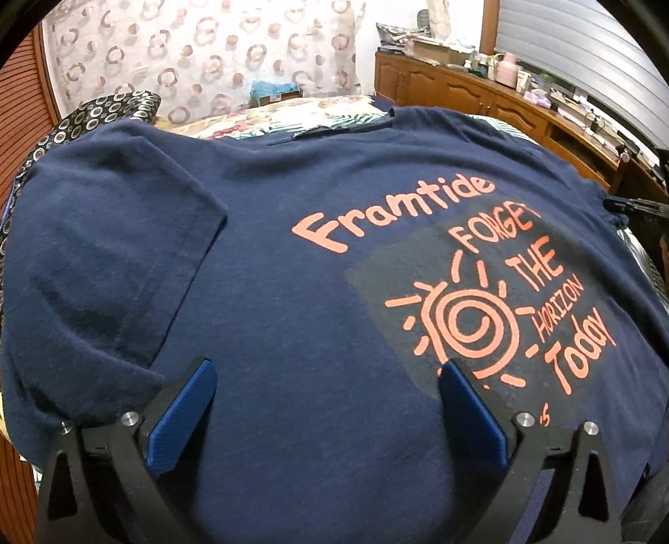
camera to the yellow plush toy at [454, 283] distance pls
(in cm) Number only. not in this picture
How much distance lies between the surface at [279, 80] and the surface at [454, 130], point to point? (in cm) Number only. 188.7
What's the depth of the navy T-shirt at [290, 300] in this frame? (in cm) Number only. 13.0
What distance is there between the surface at [266, 168] and the surface at [304, 300]? (in cm) Number only. 11.6
